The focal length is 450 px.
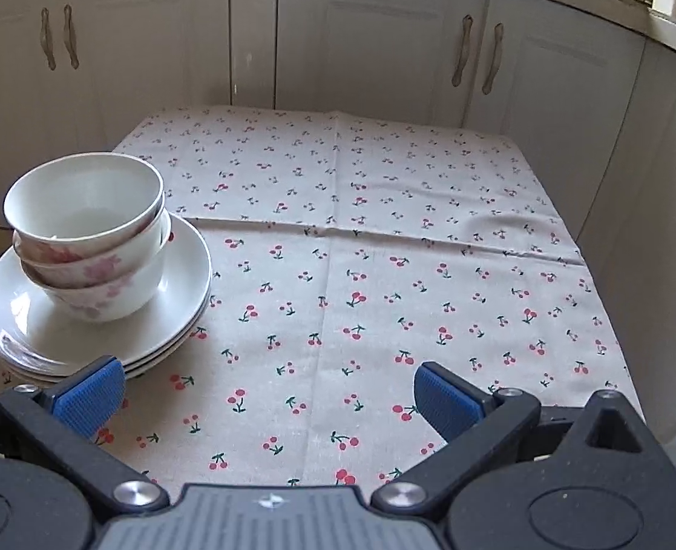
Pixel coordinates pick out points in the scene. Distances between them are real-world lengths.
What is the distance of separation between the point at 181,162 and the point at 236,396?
0.333 metres

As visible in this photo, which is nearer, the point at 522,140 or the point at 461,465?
the point at 461,465

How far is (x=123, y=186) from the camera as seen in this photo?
288 mm

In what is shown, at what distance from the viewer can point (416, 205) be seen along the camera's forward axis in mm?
483

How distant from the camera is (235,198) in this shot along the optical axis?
461mm

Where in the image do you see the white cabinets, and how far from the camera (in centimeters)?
(377, 37), 74.2 centimeters

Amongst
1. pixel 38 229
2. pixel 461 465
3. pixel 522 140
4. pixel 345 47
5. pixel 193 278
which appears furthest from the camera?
pixel 522 140

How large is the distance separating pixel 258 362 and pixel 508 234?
29.8 cm

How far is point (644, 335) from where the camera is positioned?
0.738 meters

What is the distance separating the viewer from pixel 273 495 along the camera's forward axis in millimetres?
55

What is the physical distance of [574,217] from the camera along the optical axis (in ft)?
3.223

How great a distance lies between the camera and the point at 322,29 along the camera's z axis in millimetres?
731

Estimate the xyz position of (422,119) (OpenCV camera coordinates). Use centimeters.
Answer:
(17.5, -30.5, 85.0)

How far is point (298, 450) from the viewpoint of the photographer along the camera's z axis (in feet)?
0.844

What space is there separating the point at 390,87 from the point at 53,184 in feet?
2.242

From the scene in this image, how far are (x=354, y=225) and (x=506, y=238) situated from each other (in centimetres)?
16.1

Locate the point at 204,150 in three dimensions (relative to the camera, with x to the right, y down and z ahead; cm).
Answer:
(-16.4, -15.6, 53.1)
